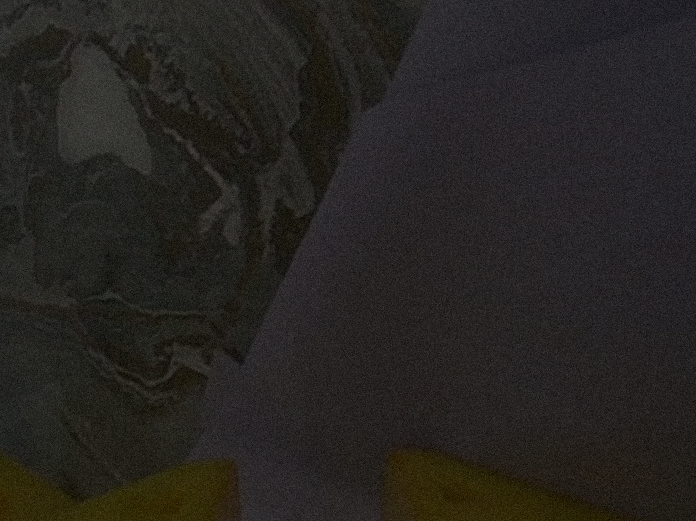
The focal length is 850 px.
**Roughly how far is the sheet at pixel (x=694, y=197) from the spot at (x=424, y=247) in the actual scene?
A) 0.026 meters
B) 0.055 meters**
A)

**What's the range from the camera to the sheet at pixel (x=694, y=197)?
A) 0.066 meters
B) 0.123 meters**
A)

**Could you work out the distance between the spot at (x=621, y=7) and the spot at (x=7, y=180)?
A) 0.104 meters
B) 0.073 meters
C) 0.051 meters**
A)

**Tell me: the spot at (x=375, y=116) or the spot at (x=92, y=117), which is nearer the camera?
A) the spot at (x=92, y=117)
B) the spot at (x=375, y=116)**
B)

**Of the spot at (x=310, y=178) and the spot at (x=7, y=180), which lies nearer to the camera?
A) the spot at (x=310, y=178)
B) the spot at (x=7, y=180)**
A)

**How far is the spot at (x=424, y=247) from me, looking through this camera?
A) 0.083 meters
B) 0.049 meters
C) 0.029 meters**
A)

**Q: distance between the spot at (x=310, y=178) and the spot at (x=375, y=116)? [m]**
0.013 meters

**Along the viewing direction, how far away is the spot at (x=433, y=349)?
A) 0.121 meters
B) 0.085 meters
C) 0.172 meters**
B)

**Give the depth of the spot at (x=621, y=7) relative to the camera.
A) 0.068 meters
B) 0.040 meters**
A)

